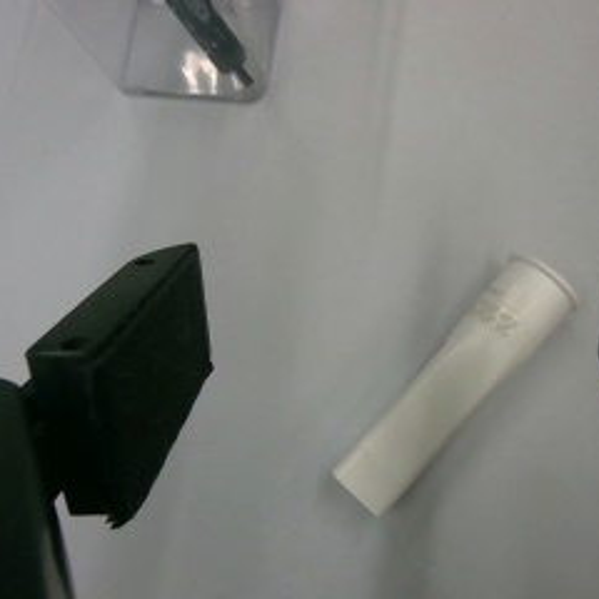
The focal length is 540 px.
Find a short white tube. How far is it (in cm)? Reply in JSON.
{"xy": [455, 380], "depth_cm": 16.1}
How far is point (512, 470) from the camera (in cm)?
17.5
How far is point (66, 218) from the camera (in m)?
0.201
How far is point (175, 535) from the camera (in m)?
0.177
